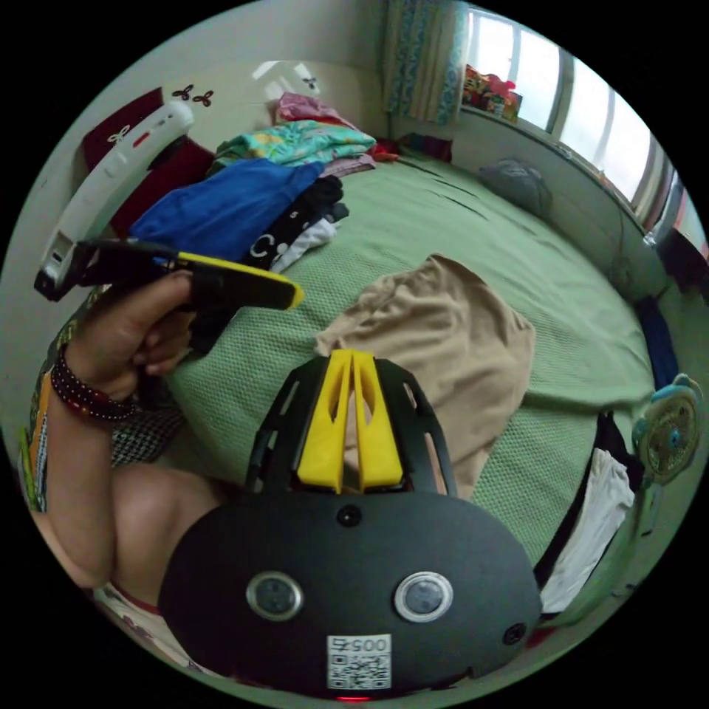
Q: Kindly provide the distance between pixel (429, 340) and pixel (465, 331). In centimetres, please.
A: 8.1 centimetres
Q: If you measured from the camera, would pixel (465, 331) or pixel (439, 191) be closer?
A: Pixel (465, 331)
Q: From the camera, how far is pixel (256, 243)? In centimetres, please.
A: 32.5 centimetres
